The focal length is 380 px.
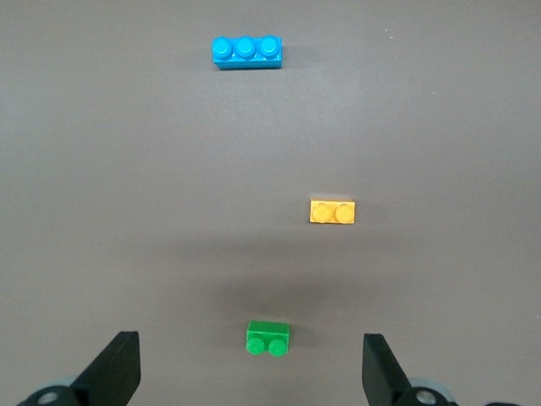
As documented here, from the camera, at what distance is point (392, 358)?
0.442ft

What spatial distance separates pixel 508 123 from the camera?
54.6 centimetres

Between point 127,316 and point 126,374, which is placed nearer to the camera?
point 126,374

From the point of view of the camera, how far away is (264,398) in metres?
0.621

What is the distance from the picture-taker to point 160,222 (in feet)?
1.934

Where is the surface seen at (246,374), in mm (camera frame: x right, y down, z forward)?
(-40, 278, 617)

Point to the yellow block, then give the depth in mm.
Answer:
(332, 211), 533 mm

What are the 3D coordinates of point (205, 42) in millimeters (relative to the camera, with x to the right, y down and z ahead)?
(-94, -234, 551)

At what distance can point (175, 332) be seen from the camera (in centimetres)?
61.2

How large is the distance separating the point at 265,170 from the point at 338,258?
0.574ft

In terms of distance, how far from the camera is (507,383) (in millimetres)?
599

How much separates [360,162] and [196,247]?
282mm

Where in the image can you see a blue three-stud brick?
[246, 51]

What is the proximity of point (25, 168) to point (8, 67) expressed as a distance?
15.3 centimetres

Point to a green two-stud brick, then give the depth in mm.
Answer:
[268,338], 563 mm

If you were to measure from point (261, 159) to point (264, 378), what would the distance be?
35.2 centimetres

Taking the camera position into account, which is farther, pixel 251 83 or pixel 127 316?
pixel 127 316

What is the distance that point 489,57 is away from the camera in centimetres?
53.5

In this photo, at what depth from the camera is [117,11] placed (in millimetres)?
550

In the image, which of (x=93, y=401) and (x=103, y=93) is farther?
(x=103, y=93)
